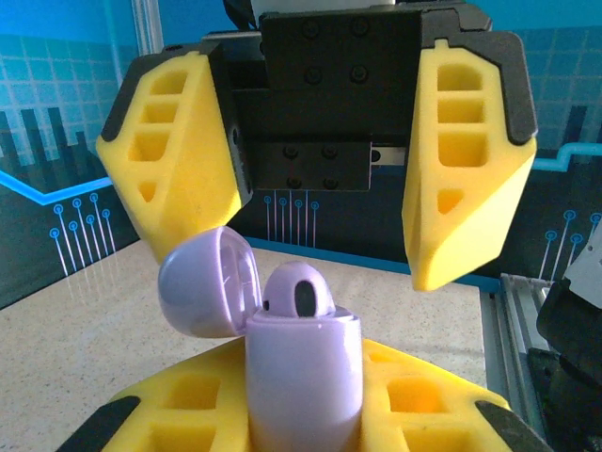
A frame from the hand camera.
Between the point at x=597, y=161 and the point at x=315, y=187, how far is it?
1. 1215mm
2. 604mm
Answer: 2. 604mm
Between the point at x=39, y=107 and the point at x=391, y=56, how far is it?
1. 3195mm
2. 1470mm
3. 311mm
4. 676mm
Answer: 4. 676mm
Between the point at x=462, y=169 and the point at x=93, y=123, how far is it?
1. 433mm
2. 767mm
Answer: 2. 767mm
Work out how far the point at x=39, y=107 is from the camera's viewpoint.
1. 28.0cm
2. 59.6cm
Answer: 2. 59.6cm
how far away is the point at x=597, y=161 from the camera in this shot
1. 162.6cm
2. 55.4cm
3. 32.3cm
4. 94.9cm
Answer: 2. 55.4cm
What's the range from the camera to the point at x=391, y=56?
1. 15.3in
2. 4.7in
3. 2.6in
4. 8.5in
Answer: 2. 4.7in
